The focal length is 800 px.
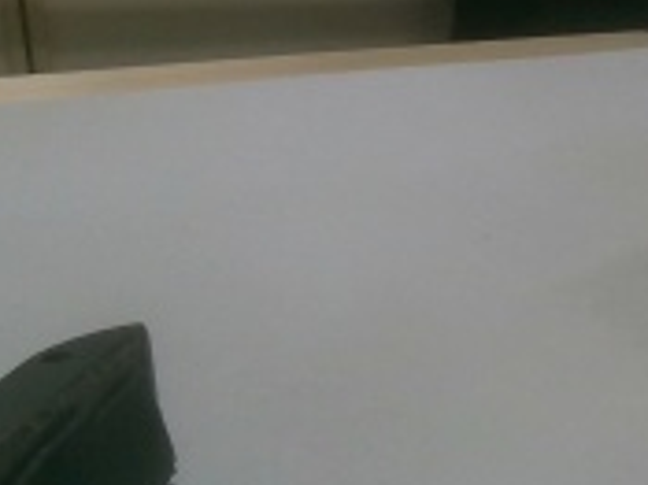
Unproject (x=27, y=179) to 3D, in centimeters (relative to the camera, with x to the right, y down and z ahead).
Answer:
(-11.2, -2.4, 33.3)

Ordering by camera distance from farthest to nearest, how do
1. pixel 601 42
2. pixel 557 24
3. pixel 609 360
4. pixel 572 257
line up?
1. pixel 557 24
2. pixel 601 42
3. pixel 572 257
4. pixel 609 360

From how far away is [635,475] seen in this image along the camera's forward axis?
20.0 centimetres

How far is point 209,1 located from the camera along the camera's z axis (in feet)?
5.034

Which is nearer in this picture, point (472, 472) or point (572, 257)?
point (472, 472)

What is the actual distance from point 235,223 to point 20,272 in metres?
0.075

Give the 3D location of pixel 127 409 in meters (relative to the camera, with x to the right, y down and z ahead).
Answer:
(-0.020, 0.017, 0.084)

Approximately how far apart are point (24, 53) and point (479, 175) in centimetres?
124.2

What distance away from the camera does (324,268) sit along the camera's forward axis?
0.935 feet

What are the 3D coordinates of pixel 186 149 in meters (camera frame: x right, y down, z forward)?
(-0.058, -0.040, 0.367)

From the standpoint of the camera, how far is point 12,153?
1.157ft

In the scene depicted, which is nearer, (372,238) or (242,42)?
(372,238)

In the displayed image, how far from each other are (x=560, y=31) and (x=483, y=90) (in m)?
0.862

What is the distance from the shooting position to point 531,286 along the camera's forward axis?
11.09 inches

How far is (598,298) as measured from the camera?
27.7 centimetres

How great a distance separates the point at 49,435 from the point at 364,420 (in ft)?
0.495

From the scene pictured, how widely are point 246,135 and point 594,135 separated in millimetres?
183

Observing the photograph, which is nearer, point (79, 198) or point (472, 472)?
point (472, 472)

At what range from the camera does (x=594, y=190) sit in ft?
1.179

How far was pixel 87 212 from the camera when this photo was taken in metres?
0.312

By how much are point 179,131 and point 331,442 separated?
0.216 meters

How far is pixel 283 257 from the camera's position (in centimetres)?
29.0

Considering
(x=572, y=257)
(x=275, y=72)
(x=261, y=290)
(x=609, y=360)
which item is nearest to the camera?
(x=609, y=360)
